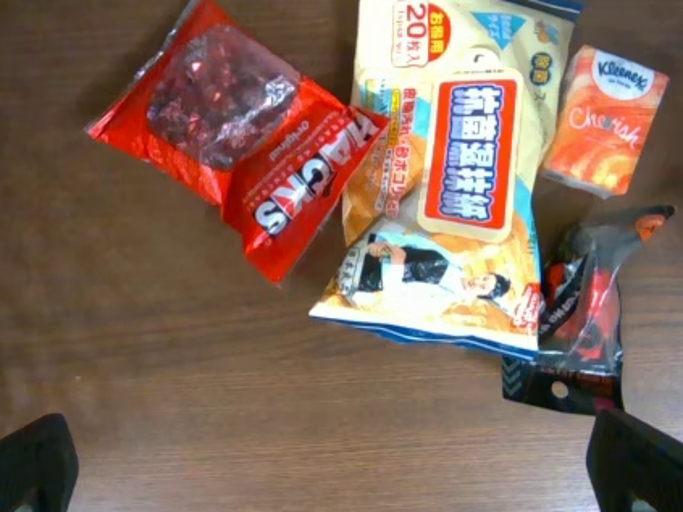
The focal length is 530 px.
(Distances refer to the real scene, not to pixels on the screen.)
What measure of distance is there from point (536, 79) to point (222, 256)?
0.704 ft

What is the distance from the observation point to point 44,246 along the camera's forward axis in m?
0.335

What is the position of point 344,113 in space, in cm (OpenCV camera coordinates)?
(0.2, -8.1, 30.0)

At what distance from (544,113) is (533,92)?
1.3 cm

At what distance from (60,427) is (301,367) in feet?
0.813

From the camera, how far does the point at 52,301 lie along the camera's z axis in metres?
0.336

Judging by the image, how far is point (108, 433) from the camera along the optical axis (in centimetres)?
33.6

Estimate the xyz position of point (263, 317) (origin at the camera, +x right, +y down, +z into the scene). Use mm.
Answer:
(-50, 39, 334)

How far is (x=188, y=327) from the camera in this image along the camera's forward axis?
0.335 metres

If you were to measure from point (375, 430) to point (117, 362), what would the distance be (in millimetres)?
172

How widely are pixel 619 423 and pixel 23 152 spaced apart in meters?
0.367

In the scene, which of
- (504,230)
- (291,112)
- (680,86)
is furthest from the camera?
(680,86)

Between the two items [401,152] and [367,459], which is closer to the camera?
[401,152]

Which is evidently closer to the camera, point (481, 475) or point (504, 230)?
point (504, 230)

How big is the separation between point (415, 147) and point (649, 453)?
9.40 inches

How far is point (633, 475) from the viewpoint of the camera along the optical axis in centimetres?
8.3

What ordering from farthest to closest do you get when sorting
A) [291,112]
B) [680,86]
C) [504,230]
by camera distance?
[680,86], [291,112], [504,230]

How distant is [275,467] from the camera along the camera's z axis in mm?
335

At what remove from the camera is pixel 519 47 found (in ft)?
0.973

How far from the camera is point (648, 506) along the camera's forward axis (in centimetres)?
8.1

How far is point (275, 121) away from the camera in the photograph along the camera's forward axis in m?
0.303

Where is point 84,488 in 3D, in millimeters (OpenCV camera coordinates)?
(-167, 151, 337)
